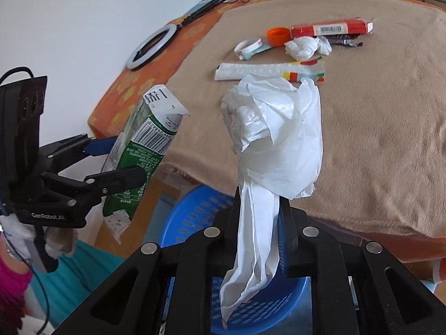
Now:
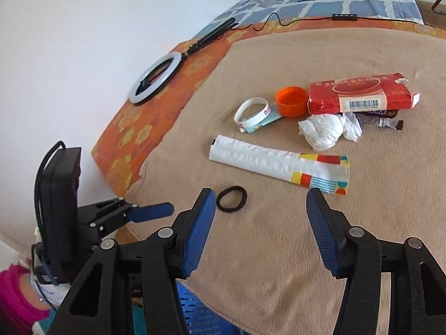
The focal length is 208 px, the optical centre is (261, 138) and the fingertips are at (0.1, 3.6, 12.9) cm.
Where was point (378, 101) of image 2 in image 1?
[341, 27]
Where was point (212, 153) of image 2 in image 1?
[217, 74]
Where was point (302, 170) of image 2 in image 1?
[290, 70]
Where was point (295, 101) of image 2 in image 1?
[281, 34]
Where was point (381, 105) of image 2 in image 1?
[344, 29]
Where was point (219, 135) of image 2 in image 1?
[222, 63]
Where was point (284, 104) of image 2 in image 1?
[273, 36]
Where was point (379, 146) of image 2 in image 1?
[345, 57]
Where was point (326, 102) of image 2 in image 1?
[304, 28]
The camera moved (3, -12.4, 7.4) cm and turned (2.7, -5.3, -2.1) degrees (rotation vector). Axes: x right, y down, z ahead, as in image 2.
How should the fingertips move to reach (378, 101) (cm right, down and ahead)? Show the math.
Same point in image 1: (341, 27)
Lens distortion: too large to triangulate
Depth by eye: about 21.3 cm
Right of the camera: about 13.8 cm
Down from the camera: about -4.4 cm
From the fingertips = (right, down, depth) - fingertips = (13.8, -4.4, 21.3) - (0.1, 3.6, 12.9) = (13.7, -8.0, 8.4) cm
Between the fingers? no
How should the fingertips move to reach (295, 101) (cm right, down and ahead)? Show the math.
Same point in image 1: (281, 34)
Lens distortion: too large to triangulate
Depth by eye: about 29.8 cm
Right of the camera: about 5.1 cm
Down from the camera: about -5.4 cm
From the fingertips = (right, down, depth) - fingertips = (5.1, -5.4, 29.8) - (0.1, 3.6, 12.9) = (5.0, -9.0, 16.9) cm
Between the fingers? no
